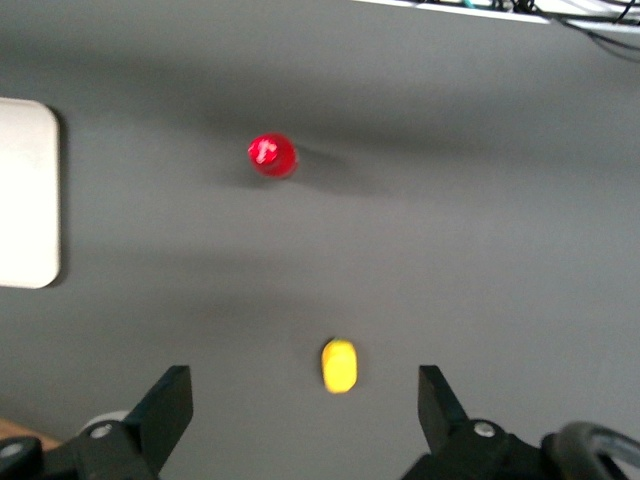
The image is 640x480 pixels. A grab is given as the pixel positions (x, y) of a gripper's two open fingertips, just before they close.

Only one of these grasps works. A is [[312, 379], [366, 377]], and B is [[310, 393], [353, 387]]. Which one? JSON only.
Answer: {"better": "A", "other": "slips"}

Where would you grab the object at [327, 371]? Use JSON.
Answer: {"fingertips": [[316, 361], [360, 360]]}

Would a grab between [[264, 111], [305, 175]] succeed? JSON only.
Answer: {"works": false, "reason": "slips"}

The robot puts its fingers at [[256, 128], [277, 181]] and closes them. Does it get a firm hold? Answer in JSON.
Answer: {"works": true}

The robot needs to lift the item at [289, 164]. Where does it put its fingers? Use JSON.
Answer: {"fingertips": [[268, 122], [278, 184]]}

